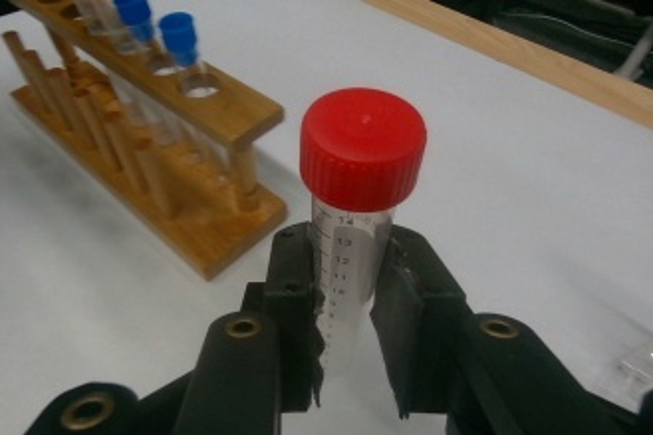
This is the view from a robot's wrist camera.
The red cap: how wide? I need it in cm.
Best guess: 1.5 cm.
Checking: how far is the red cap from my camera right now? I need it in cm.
It's 5.6 cm away.
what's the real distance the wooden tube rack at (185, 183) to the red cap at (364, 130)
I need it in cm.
My estimate is 23.8 cm.
